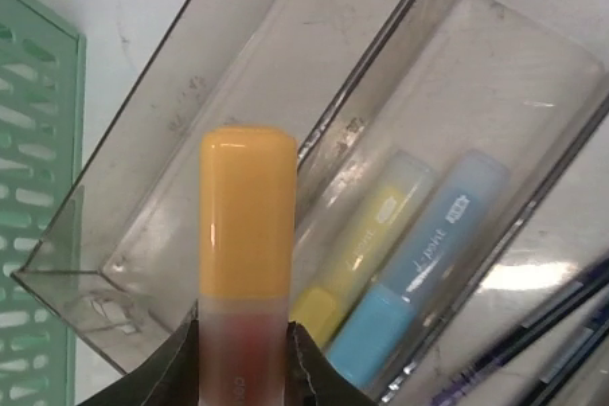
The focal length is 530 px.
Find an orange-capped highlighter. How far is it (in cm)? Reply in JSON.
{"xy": [246, 160], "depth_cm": 12.1}
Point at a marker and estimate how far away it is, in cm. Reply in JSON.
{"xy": [598, 326], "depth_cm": 22.3}
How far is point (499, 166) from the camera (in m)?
0.24
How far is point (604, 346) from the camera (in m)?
0.23
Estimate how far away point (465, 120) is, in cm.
24.2
